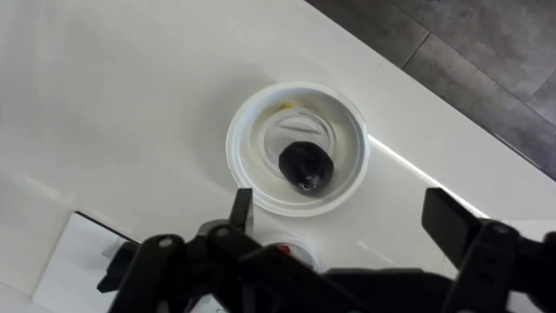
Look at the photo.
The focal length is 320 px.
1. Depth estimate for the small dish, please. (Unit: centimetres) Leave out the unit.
42.4
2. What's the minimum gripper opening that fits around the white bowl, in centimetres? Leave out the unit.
15.4
